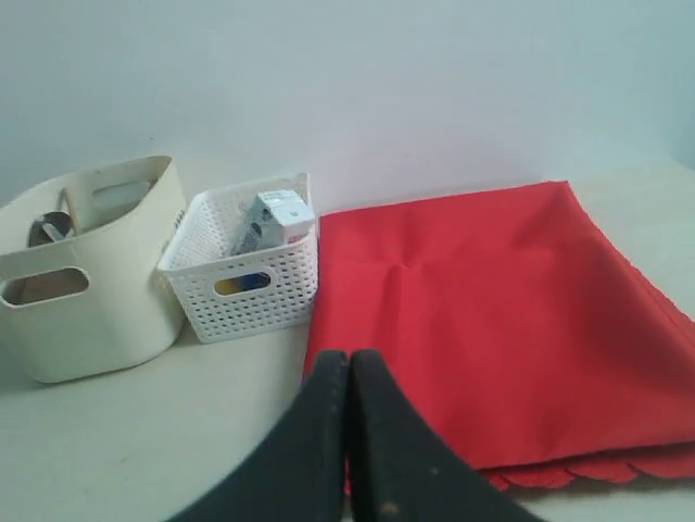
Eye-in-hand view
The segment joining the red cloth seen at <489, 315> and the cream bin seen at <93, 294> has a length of thirty-five centimetres.
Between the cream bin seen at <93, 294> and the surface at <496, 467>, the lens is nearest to the surface at <496, 467>.
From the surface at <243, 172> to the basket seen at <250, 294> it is twenty-two centimetres.
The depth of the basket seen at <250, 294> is fifty centimetres.
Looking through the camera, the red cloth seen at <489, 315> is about forty-seven centimetres away.
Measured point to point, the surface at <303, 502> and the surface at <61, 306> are forty-eight centimetres apart.
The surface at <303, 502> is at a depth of six centimetres.
